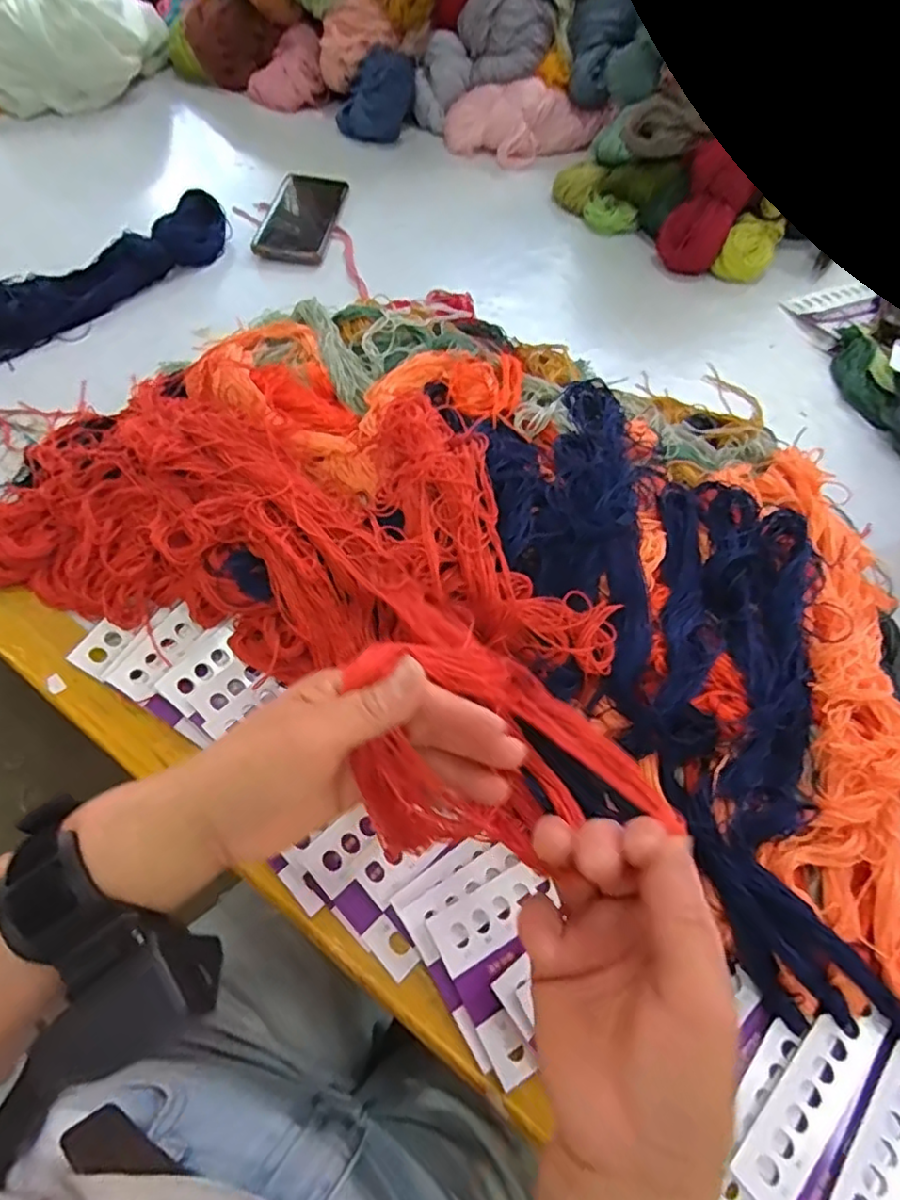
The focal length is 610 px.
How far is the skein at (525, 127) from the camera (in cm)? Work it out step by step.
Edges: (444, 141), (606, 113)
Real span across the line of sight ≈ 20.5 cm
Span in the image = sqrt((606 - 444)^2 + (141 - 113)^2) = 164 px
Distance from the camera = focal length * real span / span in the image = 610 * 20.5 / 164 = 76.2 cm
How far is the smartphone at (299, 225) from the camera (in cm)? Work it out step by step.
Edges: (316, 177), (283, 263)
Real span across the line of sight ≈ 10.3 cm
Span in the image = sqrt((316 - 283)^2 + (263 - 177)^2) = 92 px
Distance from the camera = focal length * real span / span in the image = 610 * 10.3 / 92 = 68.3 cm
